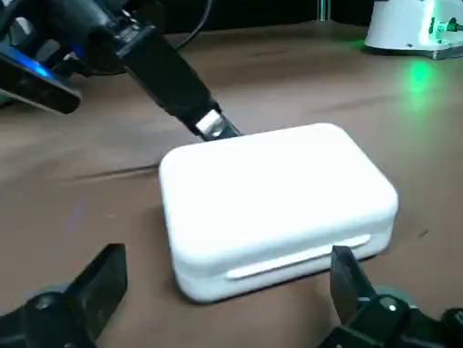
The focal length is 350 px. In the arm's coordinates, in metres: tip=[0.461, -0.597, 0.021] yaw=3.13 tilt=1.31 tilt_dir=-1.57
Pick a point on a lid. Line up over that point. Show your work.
Lid: at (249, 200)
Spot straight below the gripper: (230, 249)
Error right in the image ~ 0.009 m
Error up in the image ~ 0.012 m
Image right, in the arm's axes = (cos(yaw), sin(yaw)) = (cos(3.13), sin(3.13)) = (-1.000, 0.012)
Image up, in the arm's axes = (-sin(yaw), cos(yaw)) = (-0.012, -1.000)
Move = error right * image right + error up * image up = 0.009 * (-1.000, 0.012) + 0.012 * (-0.012, -1.000) = (-0.009, -0.012) m
New position = tip + move = (0.461, -0.597) + (-0.009, -0.012) = (0.452, -0.609) m
Distance to move = sqrt((-0.009)**2 + (-0.012)**2) = 0.015 m
Lined up already (within 0.02 m)? 0.015 < 0.02, so yes
